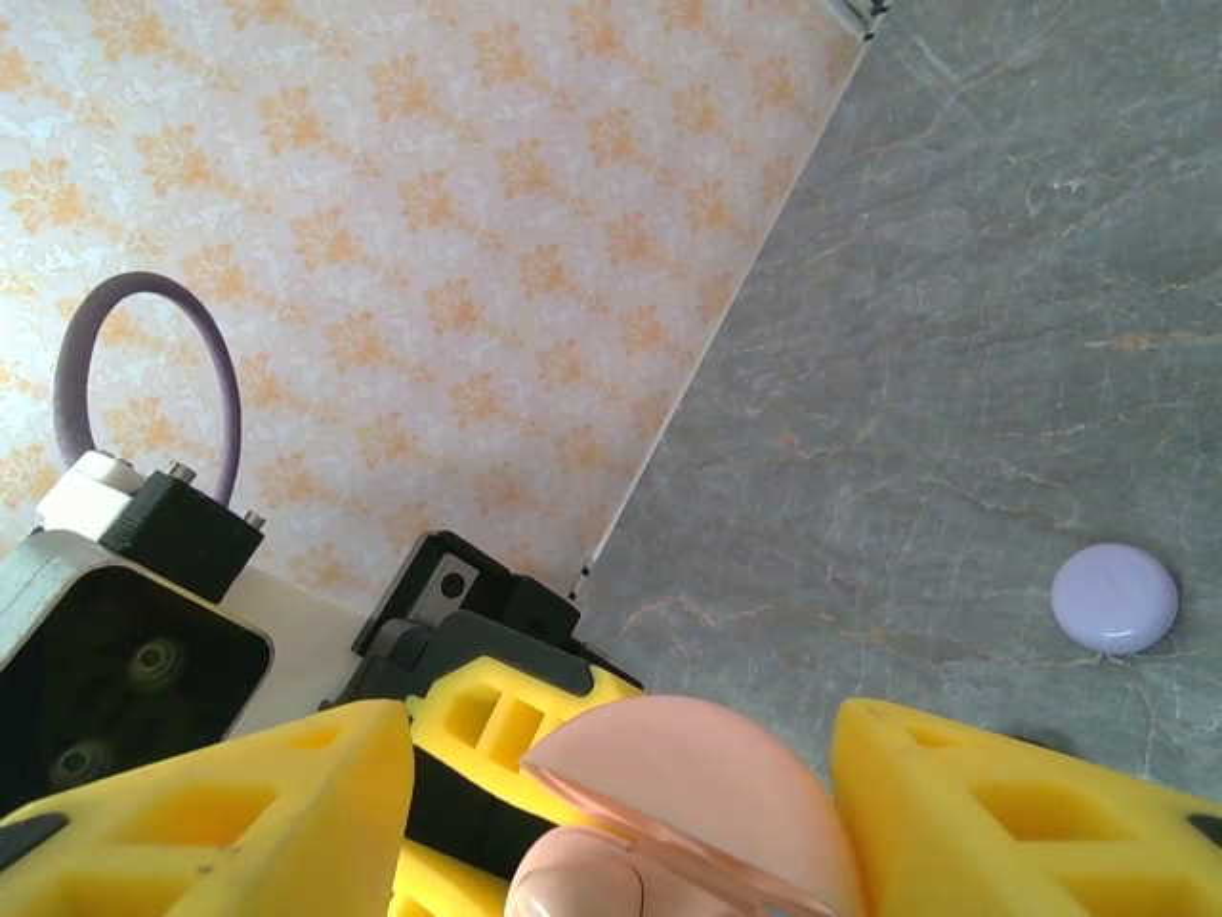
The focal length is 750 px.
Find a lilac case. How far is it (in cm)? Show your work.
Pixel: (1117, 598)
Edge pixels: (1115, 543), (1115, 654)
Size in pixels = 654 - 543 = 111 px
Physical size ≈ 4.9 cm
Depth = focal length × physical size / size in pixels = 750 × 4.9 / 111 = 33.1 cm
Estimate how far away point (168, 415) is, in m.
0.635
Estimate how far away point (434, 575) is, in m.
0.174
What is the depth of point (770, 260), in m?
0.695
